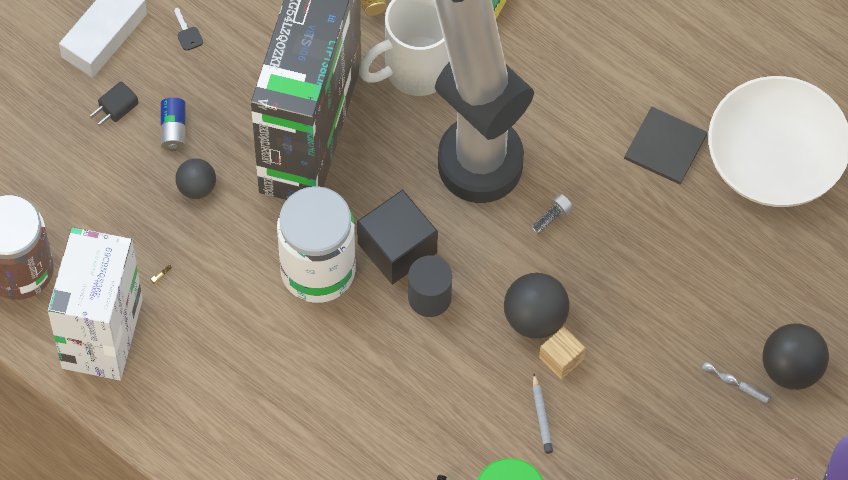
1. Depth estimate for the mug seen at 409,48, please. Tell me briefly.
Approximately 3.43 metres.
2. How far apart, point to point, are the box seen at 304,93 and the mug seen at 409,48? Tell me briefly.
Roughly 0.18 metres in a straight line.
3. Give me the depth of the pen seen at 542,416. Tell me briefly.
3.38 metres from the camera.
